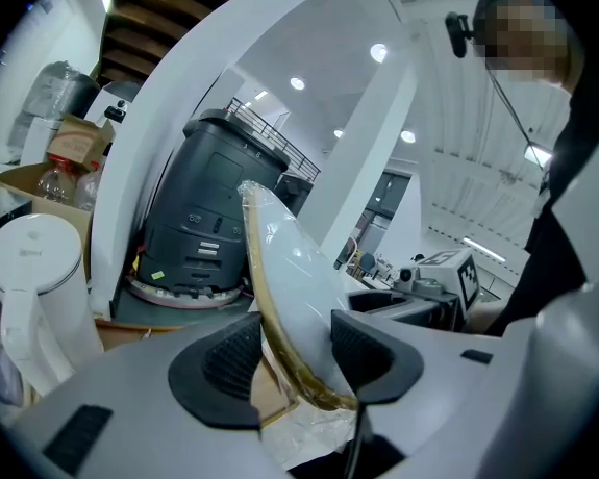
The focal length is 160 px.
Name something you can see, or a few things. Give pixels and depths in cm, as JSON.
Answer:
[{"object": "grey machine", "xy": [211, 217], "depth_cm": 68.4}, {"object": "slippers", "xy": [288, 269], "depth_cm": 10.7}]

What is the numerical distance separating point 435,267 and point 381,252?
5.874 meters

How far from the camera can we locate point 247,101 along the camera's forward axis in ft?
12.683

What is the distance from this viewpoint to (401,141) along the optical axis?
4.059 m

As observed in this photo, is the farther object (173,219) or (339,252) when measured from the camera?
(339,252)

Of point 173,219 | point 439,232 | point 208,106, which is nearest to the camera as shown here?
point 173,219

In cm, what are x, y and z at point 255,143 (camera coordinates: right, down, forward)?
(-20.2, -44.8, 64.6)

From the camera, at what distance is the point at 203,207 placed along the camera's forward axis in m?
0.642

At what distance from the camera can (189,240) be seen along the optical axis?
0.650 metres

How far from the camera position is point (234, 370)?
64mm

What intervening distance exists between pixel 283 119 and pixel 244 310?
598.4cm

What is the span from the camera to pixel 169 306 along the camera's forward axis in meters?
0.645

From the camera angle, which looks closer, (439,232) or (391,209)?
(439,232)

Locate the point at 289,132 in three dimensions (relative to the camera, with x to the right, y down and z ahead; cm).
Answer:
(-36.7, -384.1, 498.5)

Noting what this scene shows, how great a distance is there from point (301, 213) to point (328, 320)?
30.89 inches

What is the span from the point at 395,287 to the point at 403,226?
599.1cm

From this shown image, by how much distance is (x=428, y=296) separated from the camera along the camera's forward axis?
13.8 centimetres

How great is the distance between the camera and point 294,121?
4874mm
